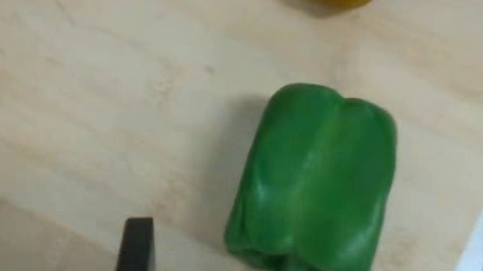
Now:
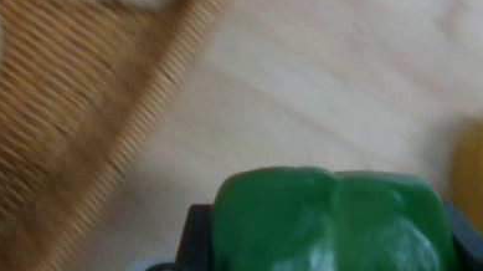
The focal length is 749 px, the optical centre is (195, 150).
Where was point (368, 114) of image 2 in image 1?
out of view
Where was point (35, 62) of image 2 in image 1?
out of view
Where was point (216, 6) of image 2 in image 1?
out of view
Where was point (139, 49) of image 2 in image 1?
out of view
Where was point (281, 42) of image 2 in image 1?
out of view
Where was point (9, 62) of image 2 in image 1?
out of view
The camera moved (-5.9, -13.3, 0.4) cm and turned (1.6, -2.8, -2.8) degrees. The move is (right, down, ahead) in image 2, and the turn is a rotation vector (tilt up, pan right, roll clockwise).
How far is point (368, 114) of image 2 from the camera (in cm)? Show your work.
In image 1: out of view, so can't triangulate
Depth ≈ 39.1 cm
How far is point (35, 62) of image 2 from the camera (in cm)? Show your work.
In image 1: out of view, so can't triangulate
Depth ≈ 40.0 cm
